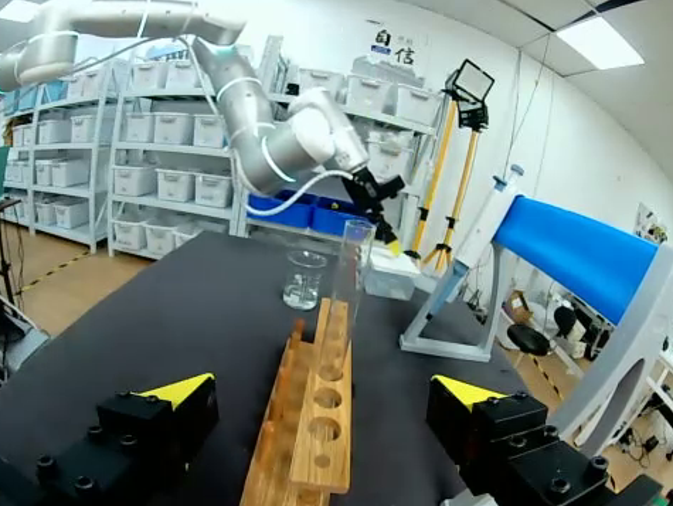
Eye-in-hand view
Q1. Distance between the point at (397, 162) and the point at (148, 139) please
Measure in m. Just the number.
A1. 1.83

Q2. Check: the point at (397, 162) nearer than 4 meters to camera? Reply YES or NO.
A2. YES

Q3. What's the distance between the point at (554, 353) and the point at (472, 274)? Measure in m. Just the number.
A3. 1.15

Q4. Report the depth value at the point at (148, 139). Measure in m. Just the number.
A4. 1.84

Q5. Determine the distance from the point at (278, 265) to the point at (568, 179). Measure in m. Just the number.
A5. 3.12

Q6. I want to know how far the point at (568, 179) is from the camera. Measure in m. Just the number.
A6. 2.31

